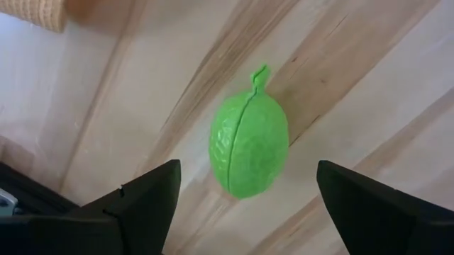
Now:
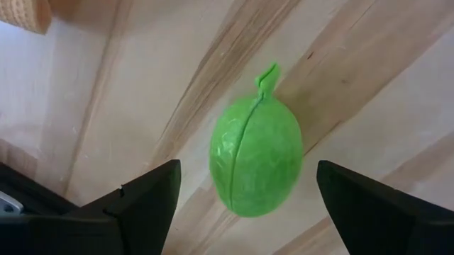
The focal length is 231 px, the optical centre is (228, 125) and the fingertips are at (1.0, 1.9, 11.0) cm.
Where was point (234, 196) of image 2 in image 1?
[231, 177]
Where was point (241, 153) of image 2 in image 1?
[238, 138]
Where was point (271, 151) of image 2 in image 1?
[263, 135]
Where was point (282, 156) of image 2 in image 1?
[272, 141]
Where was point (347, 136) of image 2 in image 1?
[326, 128]
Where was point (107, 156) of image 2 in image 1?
[107, 151]
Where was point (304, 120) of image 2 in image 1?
[290, 112]
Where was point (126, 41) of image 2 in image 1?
[135, 42]
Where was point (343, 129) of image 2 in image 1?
[323, 121]
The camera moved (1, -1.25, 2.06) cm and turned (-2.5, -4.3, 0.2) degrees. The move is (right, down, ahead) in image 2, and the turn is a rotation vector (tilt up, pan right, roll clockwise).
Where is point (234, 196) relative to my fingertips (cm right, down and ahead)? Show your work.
Same point in image 1: (231, 177)
Lens distortion: small
Corrected for the turn = (231, 177) rotated by (2.5, 4.3, -0.2) degrees = (248, 167)
Shift in y = 167 - 196 = -29 px
Pixels from centre = 167 - 125 = 42 px
Depth = (focal length * move down - pixels from centre * move ahead) / shift = (231 * (-1.25) - 42 * 2.06) / (-29) = (-288.75 - 86.52) / (-29) = -375.27 / (-29) = 12.9 cm
Right of the camera = (x - centre x) * depth / focal length = (234 - 228) * 12.9 / 231 = 0.3 cm
Down from the camera = (y - centre y) * depth / focal length = (196 - 125) * 12.9 / 231 = 4.0 cm
Offset = (right, down, depth) - fingertips = (0.3, 4.0, 12.9) - (1.0, 1.9, 11.0) = (-0.7, 2.1, 1.9) cm
Between the fingers? no
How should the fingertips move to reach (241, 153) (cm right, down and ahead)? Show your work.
Same point in image 1: (238, 138)
Lens distortion: small
Corrected for the turn = (238, 138) rotated by (2.5, 4.3, -0.2) degrees = (255, 128)
Shift in y = 128 - 153 = -25 px
Pixels from centre = 128 - 125 = 3 px
Depth = (focal length * move down - pixels from centre * move ahead) / shift = (231 * (-1.25) - 3 * 2.06) / (-25) = (-288.75 - 6.18) / (-25) = -294.93 / (-25) = 11.8 cm
Right of the camera = (x - centre x) * depth / focal length = (241 - 228) * 11.8 / 231 = 0.7 cm
Down from the camera = (y - centre y) * depth / focal length = (153 - 125) * 11.8 / 231 = 1.4 cm
Offset = (right, down, depth) - fingertips = (0.7, 1.4, 11.8) - (1.0, 1.9, 11.0) = (-0.3, -0.5, 0.8) cm
Between the fingers? maybe
